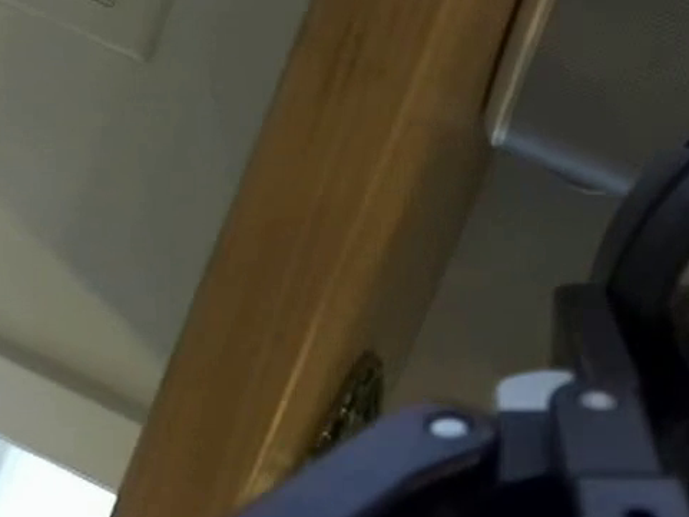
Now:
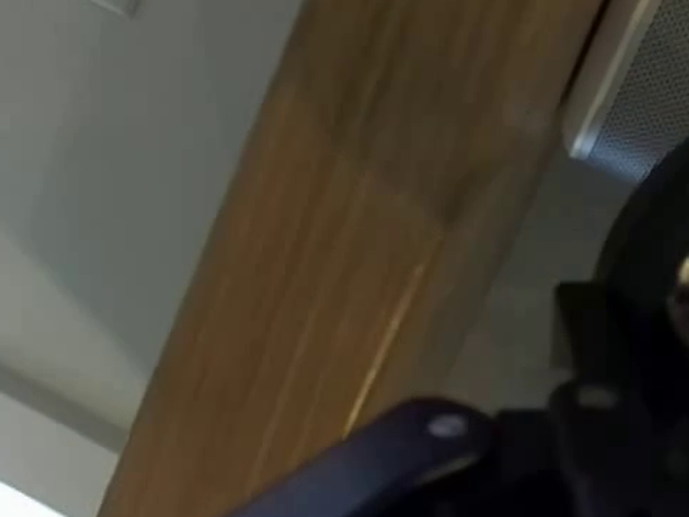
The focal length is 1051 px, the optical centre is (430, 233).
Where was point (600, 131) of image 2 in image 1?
[510, 124]
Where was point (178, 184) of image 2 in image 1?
[187, 196]
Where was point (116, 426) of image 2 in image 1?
[140, 404]
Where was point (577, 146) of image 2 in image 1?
[495, 136]
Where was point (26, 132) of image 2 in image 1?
[60, 158]
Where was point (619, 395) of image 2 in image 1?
on the gripper
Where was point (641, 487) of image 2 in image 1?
on the gripper
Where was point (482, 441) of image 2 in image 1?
on the gripper
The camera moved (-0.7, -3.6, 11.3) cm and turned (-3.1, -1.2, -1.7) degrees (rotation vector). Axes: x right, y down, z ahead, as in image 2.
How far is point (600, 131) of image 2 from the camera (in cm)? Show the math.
Match in image 1: (510, 124)
Lens distortion: small
Corrected for the turn = (510, 124) rotated by (3.1, 1.2, 1.7) degrees = (537, 69)
Parallax in x = 537 - 600 = -63 px
Pixels from centre = 537 - 430 = 107 px
Depth = (focal length × move right - pixels from centre × move ahead) / parallax = (1051 × (-0.7) - 107 × 11.3) / (-63) = (-735.7 - 1209.1) / (-63) = -1944.8 / (-63) = 30.9 cm
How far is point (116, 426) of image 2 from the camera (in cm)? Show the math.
Match in image 1: (140, 404)
Lens distortion: small
Corrected for the turn = (140, 404) rotated by (3.1, 1.2, 1.7) degrees = (161, 337)
Parallax in y = 337 - 426 = -89 px
Pixels from centre = 337 - 233 = 104 px
Depth = (focal length × move down - pixels from centre × move ahead) / parallax = (1051 × (-3.6) - 104 × 11.3) / (-89) = (-3783.6 - 1175.2) / (-89) = -4958.8 / (-89) = 55.7 cm
